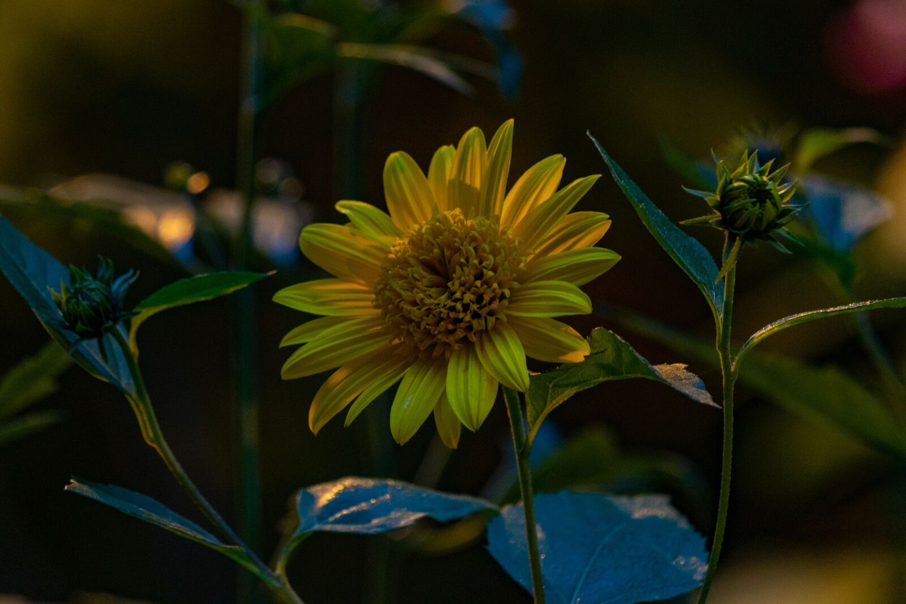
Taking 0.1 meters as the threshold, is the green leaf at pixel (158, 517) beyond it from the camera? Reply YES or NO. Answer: YES
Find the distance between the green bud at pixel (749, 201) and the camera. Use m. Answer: 0.257
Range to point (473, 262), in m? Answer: 0.290
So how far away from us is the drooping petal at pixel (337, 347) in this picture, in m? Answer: 0.286
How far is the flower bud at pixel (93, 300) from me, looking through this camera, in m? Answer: 0.280
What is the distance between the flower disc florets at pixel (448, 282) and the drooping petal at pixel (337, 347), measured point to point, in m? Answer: 0.031
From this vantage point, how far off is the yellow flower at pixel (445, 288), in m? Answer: 0.299
